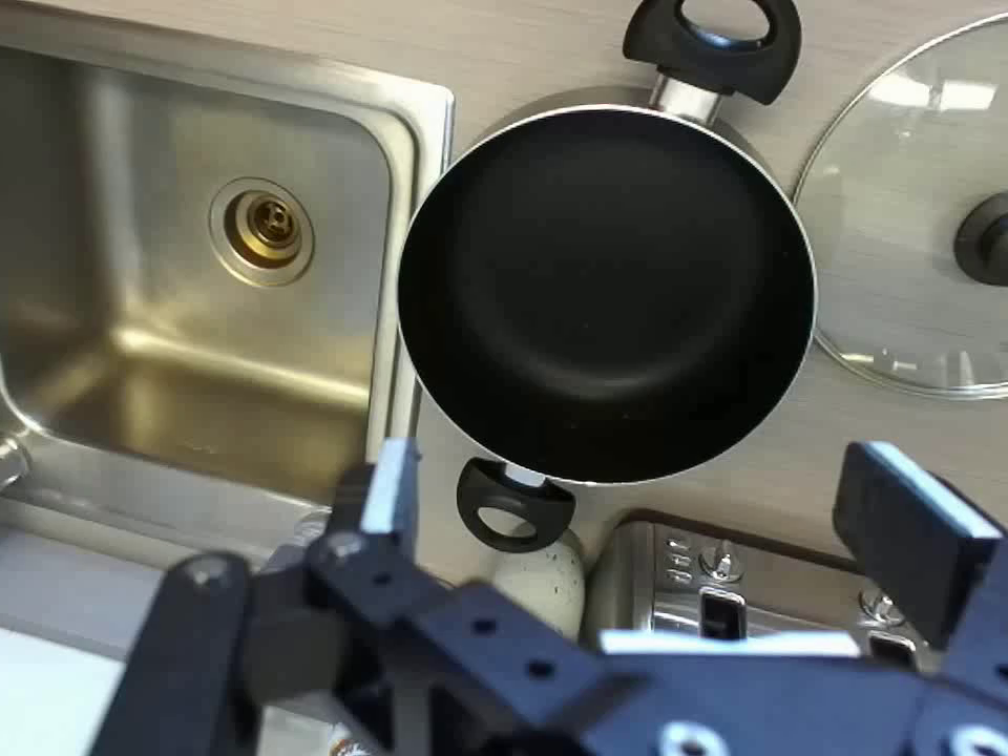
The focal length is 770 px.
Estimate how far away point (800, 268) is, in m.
0.439
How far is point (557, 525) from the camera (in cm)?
55.2
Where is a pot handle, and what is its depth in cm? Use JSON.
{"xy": [723, 64], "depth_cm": 37.1}
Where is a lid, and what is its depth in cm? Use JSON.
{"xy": [975, 187], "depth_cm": 47.9}
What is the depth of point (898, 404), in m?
0.565
